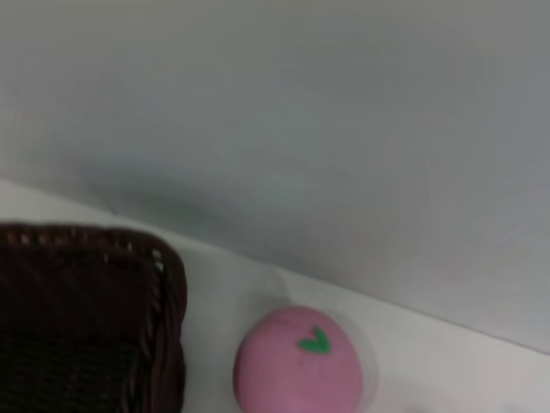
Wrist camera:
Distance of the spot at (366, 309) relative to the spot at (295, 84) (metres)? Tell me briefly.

Close to 0.178 m.

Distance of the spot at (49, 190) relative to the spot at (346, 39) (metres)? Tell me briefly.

Close to 0.311 m.

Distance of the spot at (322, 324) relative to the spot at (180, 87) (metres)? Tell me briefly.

Close to 0.140 m.

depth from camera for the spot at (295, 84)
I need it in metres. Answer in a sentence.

The camera is 0.186 m from the spot at (295, 84).

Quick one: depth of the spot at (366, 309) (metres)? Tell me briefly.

About 0.320 m from the camera.

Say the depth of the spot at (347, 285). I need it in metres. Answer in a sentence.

It's 0.323 m away.

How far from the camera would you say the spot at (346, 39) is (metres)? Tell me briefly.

0.161 m or so.

